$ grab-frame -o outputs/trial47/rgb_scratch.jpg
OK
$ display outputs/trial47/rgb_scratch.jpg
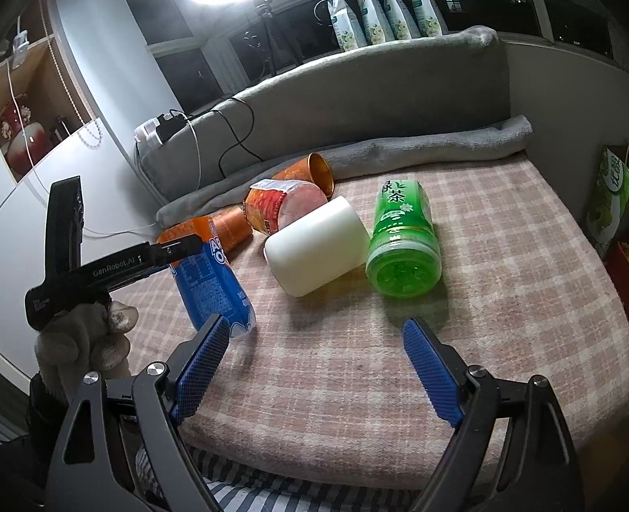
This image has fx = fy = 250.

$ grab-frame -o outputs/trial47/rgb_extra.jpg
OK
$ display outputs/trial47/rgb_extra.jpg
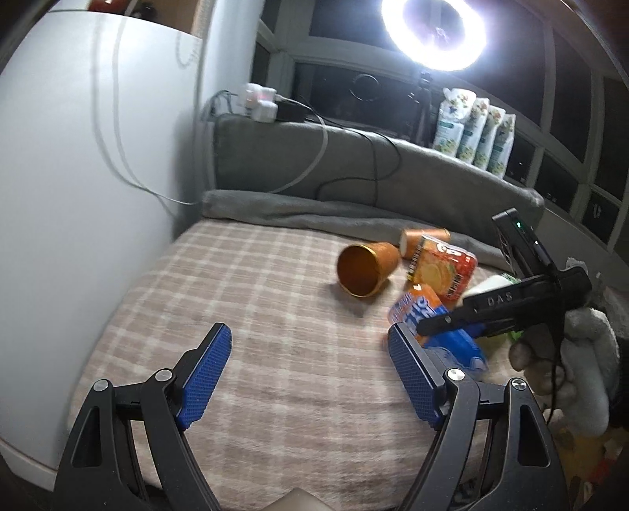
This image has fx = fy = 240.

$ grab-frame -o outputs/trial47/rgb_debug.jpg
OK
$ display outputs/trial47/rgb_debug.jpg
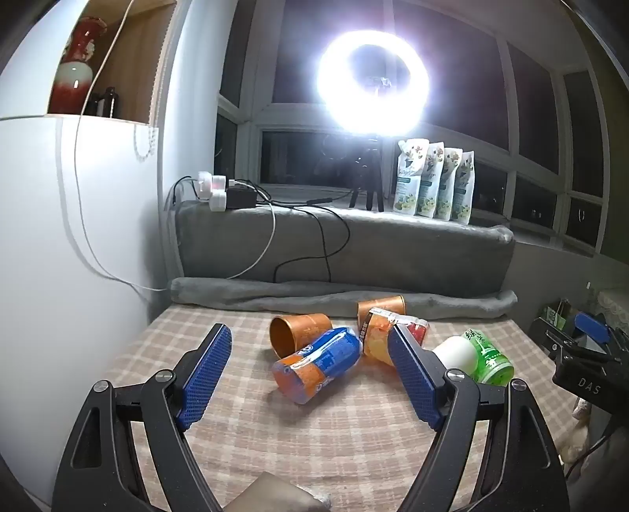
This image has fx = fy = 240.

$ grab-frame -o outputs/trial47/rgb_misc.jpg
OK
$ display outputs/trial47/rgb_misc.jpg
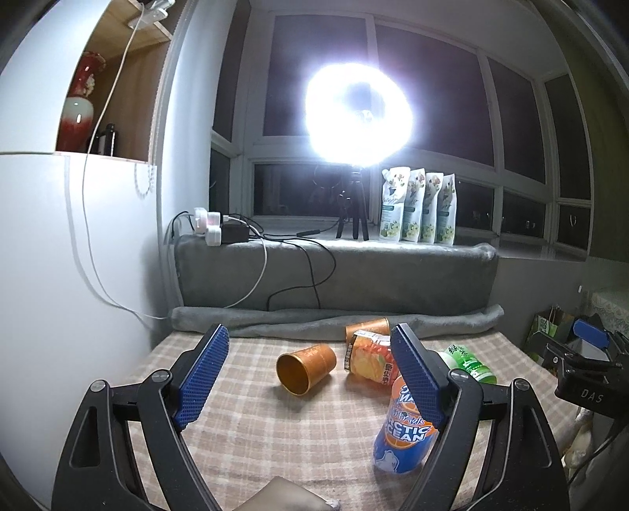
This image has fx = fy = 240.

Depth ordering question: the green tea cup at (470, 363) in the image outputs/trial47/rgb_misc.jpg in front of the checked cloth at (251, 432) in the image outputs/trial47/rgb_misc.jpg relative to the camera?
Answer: no
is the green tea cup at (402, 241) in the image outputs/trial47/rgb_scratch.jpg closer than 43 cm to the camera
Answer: yes
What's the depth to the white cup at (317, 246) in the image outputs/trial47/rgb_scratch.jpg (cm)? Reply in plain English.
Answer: The depth of the white cup at (317, 246) in the image outputs/trial47/rgb_scratch.jpg is 23.1 cm.
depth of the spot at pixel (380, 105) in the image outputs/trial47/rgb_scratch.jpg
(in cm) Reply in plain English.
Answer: The estimated depth of the spot at pixel (380, 105) in the image outputs/trial47/rgb_scratch.jpg from the camera is 34.6 cm.
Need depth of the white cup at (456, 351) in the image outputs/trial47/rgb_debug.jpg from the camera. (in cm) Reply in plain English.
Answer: The camera is separated from the white cup at (456, 351) in the image outputs/trial47/rgb_debug.jpg by 27.6 cm.
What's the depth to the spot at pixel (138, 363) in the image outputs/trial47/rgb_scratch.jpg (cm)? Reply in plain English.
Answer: In camera coordinates, the spot at pixel (138, 363) in the image outputs/trial47/rgb_scratch.jpg has a depth of 29.1 cm.
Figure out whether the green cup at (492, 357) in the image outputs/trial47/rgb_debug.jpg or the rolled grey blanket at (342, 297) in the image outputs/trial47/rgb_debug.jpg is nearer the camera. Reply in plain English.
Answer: Between the rolled grey blanket at (342, 297) in the image outputs/trial47/rgb_debug.jpg and the green cup at (492, 357) in the image outputs/trial47/rgb_debug.jpg, the one that comes first in depth is the green cup.
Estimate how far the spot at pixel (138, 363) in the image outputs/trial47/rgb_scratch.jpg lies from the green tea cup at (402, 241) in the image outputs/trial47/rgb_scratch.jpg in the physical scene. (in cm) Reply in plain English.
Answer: The segment joining the green tea cup at (402, 241) in the image outputs/trial47/rgb_scratch.jpg and the spot at pixel (138, 363) in the image outputs/trial47/rgb_scratch.jpg has a length of 39.5 cm.
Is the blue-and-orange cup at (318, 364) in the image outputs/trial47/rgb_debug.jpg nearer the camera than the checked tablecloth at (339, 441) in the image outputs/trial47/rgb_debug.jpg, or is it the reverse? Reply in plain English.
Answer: Between the checked tablecloth at (339, 441) in the image outputs/trial47/rgb_debug.jpg and the blue-and-orange cup at (318, 364) in the image outputs/trial47/rgb_debug.jpg, the nearer to the camera turns out to be the checked tablecloth.
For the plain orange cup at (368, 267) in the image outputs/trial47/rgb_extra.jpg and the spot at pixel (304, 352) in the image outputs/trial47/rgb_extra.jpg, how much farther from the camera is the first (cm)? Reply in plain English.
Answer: Compared with the spot at pixel (304, 352) in the image outputs/trial47/rgb_extra.jpg, the plain orange cup at (368, 267) in the image outputs/trial47/rgb_extra.jpg is farther from the lens by 11.1 cm.
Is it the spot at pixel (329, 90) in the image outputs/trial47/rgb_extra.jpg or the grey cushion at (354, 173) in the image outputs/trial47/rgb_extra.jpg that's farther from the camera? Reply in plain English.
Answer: Looking at the spot at pixel (329, 90) in the image outputs/trial47/rgb_extra.jpg and the grey cushion at (354, 173) in the image outputs/trial47/rgb_extra.jpg, the one further back is the spot at pixel (329, 90) in the image outputs/trial47/rgb_extra.jpg.
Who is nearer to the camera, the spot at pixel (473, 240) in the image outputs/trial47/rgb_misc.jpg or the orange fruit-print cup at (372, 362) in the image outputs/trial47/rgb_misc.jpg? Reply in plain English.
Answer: When the spot at pixel (473, 240) in the image outputs/trial47/rgb_misc.jpg and the orange fruit-print cup at (372, 362) in the image outputs/trial47/rgb_misc.jpg are compared by distance to the camera, the closer is the orange fruit-print cup at (372, 362) in the image outputs/trial47/rgb_misc.jpg.
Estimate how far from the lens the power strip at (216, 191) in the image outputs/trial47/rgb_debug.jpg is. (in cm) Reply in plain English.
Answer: The photo places the power strip at (216, 191) in the image outputs/trial47/rgb_debug.jpg at a depth of 45.1 cm.
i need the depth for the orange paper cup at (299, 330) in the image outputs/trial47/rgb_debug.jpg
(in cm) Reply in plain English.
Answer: The distance between the lens and the orange paper cup at (299, 330) in the image outputs/trial47/rgb_debug.jpg is 34.1 cm.
